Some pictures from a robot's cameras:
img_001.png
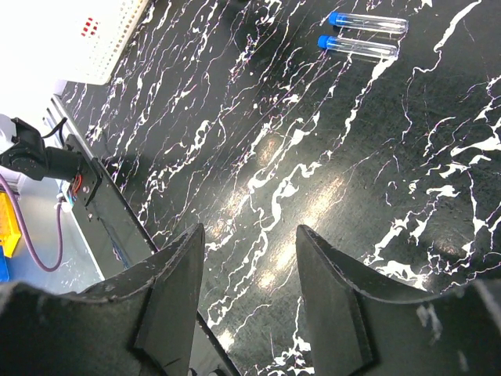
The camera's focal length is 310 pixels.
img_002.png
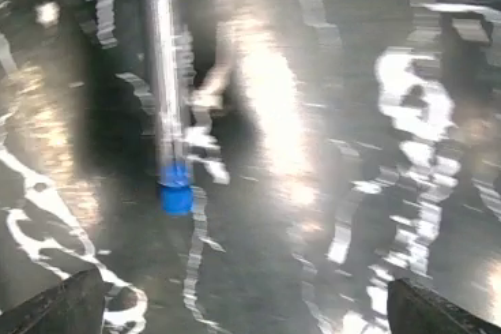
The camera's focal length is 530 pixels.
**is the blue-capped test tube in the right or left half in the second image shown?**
left

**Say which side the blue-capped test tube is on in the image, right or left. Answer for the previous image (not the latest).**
right

